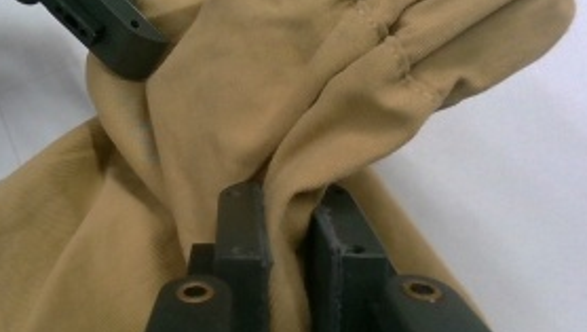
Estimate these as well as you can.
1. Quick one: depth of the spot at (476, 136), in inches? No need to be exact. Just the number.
9
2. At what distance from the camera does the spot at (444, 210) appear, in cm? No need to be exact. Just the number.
19
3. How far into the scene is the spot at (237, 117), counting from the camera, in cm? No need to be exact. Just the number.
10
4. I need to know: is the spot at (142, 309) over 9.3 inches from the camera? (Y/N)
N
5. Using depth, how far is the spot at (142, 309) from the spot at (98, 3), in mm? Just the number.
98
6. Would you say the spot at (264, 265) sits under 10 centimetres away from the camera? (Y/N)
Y
